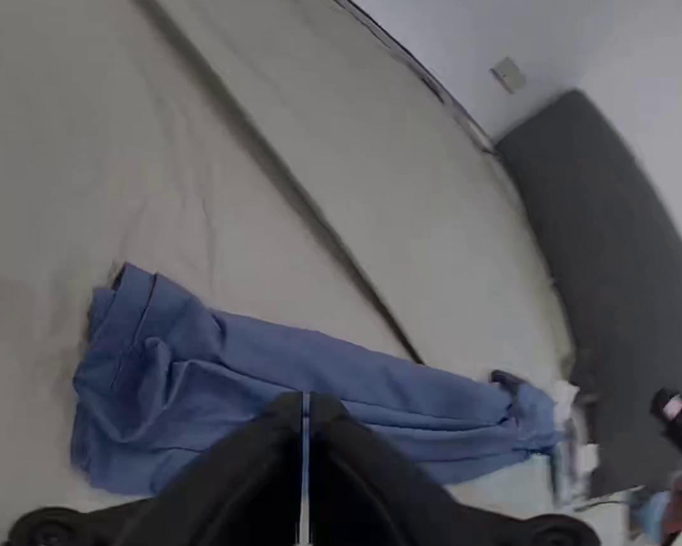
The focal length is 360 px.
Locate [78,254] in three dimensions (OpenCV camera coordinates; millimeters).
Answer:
(-156, -8, 177)

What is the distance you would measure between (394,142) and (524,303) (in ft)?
1.640

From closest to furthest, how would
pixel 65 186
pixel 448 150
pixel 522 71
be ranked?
pixel 65 186 < pixel 448 150 < pixel 522 71

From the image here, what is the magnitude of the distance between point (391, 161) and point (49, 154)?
18.77 inches

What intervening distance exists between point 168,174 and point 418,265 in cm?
32.9

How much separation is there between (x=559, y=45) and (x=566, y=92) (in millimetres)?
248

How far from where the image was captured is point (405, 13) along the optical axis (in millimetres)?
1058

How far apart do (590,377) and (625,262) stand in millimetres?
384

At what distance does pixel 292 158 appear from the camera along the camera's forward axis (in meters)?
0.363

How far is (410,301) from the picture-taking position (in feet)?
1.364

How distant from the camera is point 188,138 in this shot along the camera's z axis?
272 mm

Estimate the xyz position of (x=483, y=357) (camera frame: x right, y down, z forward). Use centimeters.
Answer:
(21.3, 12.9, 50.7)

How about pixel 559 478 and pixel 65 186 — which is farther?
pixel 559 478

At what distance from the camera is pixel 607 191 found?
1059mm

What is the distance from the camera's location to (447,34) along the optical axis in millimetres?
1125

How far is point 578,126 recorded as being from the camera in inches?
47.79

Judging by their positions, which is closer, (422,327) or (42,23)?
(42,23)

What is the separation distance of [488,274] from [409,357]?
1.243 ft

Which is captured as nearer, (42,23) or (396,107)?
(42,23)

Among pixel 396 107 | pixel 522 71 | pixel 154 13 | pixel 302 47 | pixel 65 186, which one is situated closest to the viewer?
pixel 65 186

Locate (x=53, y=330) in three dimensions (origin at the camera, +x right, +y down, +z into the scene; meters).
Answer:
(-0.154, 0.035, 0.152)

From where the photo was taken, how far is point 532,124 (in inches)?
55.30

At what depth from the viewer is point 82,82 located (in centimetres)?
21.0
